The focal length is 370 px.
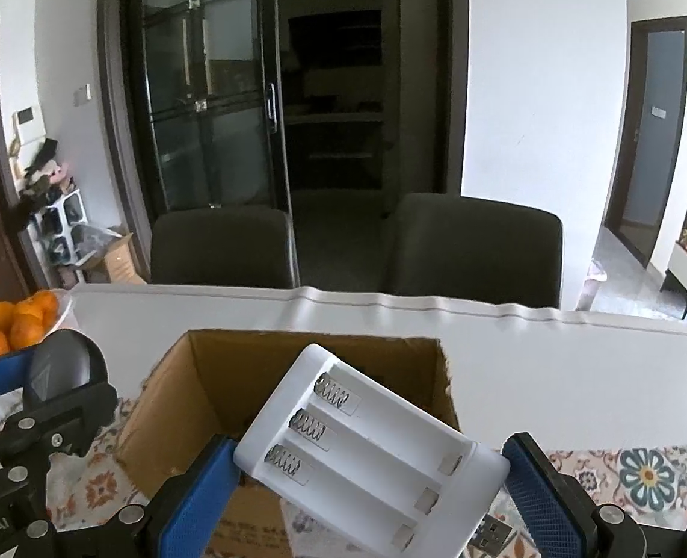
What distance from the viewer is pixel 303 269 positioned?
7.368ft

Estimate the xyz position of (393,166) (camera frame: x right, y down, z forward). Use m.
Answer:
(0.214, -0.511, 1.610)

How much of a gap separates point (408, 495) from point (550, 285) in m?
0.740

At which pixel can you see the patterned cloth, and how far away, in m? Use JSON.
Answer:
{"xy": [666, 501], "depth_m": 0.242}

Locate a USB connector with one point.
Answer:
(492, 537)

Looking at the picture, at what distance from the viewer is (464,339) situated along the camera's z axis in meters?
0.527

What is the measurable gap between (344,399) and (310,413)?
12 mm

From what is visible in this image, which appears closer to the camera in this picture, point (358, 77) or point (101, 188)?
point (101, 188)

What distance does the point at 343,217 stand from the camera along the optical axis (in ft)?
9.793

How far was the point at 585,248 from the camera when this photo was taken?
4.395 ft

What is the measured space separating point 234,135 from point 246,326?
1.224 m

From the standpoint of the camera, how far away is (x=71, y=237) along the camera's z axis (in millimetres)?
1608

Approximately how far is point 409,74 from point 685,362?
1.390 metres

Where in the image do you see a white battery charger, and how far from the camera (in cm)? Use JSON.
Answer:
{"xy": [372, 465], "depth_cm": 10.2}

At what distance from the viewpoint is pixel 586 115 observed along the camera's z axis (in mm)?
1072

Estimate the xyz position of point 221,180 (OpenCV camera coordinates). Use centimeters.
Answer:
(-57.5, -47.4, 164.6)

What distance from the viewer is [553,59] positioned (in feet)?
3.298

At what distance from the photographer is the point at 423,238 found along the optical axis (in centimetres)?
77.4

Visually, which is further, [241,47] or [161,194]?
[161,194]

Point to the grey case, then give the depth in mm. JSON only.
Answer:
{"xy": [59, 368], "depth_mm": 122}

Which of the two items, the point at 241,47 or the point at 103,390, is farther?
the point at 241,47
